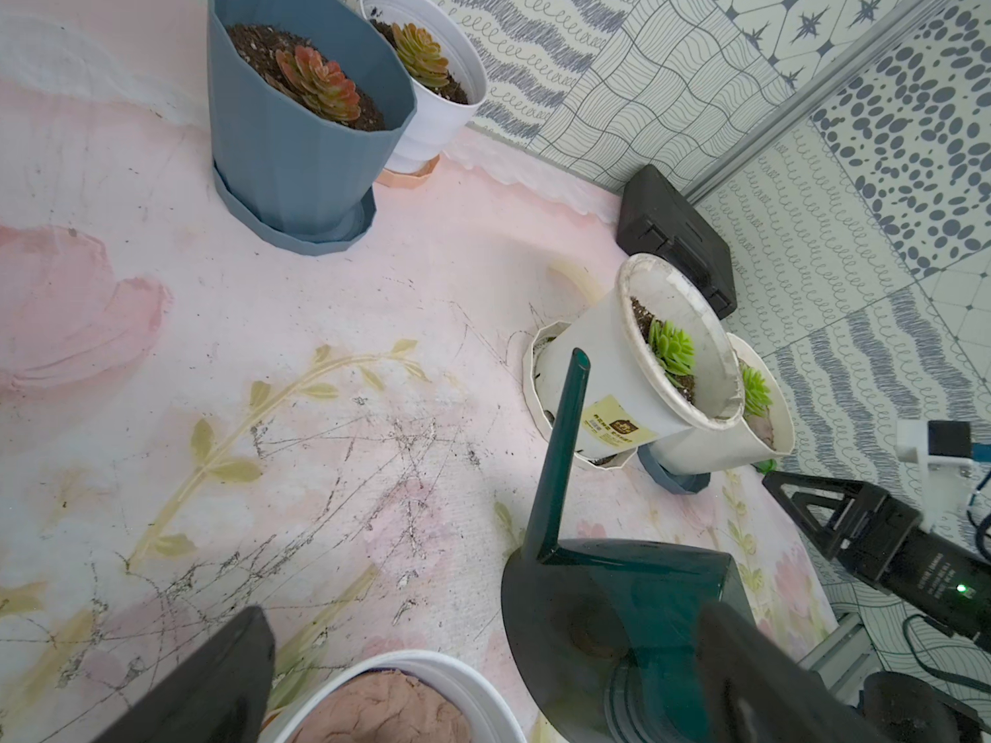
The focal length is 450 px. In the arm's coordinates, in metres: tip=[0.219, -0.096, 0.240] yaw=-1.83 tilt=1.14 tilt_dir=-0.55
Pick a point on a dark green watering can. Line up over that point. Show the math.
Dark green watering can: pixel (601, 600)
Where the gripper would land: (274, 669)
Gap right in the image ~ 0.186 m
Gap up in the image ~ 0.038 m
Image right, in the arm's axes = (cos(yaw), sin(yaw)) = (cos(-1.83), sin(-1.83)) = (-0.256, -0.967)
Image up, in the arm's axes = (-sin(yaw), cos(yaw)) = (0.967, -0.256)
Move = gap right * image right + gap up * image up = 0.186 * (-0.256, -0.967) + 0.038 * (0.967, -0.256) = (-0.011, -0.190) m
Target = tip + move = (0.219, -0.096) + (-0.011, -0.190) = (0.208, -0.286) m
Distance to move = sqrt((-0.011)**2 + (-0.190)**2) = 0.190 m
Lined up to begin with (within 0.02 m)? 0.190 >= 0.02, so no
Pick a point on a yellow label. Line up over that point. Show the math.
Yellow label: pixel (605, 418)
Where the gripper would land: (274, 669)
Gap right in the image ~ 0.231 m
Gap up in the image ~ 0.187 m
Image right, in the arm's axes = (cos(yaw), sin(yaw)) = (cos(-1.83), sin(-1.83)) = (-0.256, -0.967)
Image up, in the arm's axes = (-sin(yaw), cos(yaw)) = (0.967, -0.256)
Move = gap right * image right + gap up * image up = 0.231 * (-0.256, -0.967) + 0.187 * (0.967, -0.256) = (0.122, -0.271) m
Target = tip + move = (0.219, -0.096) + (0.122, -0.271) = (0.341, -0.367) m
Distance to move = sqrt(0.122**2 + (-0.271)**2) = 0.297 m
Lined up to begin with (within 0.02 m)? 0.297 >= 0.02, so no
